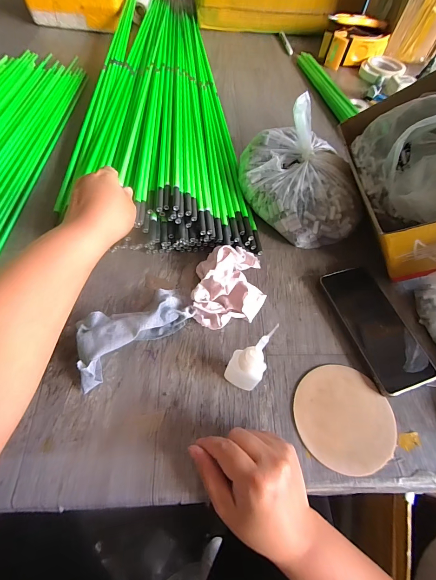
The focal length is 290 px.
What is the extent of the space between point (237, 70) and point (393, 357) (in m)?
0.715

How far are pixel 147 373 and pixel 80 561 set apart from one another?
33.1 cm

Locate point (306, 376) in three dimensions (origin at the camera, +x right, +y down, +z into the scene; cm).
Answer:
(10.1, 9.8, 32.6)

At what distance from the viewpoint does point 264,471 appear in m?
0.223

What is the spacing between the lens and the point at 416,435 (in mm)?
299

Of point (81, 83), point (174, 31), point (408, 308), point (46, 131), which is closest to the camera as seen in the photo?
point (408, 308)

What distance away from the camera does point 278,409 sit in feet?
1.008

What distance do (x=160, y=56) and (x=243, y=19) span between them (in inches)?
13.19

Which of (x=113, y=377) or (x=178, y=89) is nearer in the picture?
(x=113, y=377)

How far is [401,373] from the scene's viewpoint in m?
0.486

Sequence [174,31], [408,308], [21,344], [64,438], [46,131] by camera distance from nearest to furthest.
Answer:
[21,344] < [64,438] < [408,308] < [46,131] < [174,31]

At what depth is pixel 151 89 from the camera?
537 mm

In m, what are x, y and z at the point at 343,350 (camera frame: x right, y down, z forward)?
(0.152, 0.073, 0.347)

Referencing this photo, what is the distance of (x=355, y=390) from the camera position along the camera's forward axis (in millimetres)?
319

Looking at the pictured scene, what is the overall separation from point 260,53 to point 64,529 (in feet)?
3.489

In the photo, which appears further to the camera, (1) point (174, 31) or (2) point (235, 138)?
(1) point (174, 31)

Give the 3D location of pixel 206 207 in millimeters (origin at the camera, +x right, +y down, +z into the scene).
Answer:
(-16, -116, 401)

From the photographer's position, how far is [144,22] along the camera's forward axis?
0.686m

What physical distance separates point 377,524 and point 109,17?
131.4cm

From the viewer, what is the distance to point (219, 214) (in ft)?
1.322

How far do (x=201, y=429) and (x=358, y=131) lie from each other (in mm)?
445

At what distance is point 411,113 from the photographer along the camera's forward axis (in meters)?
0.353

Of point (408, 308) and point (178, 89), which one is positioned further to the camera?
point (178, 89)
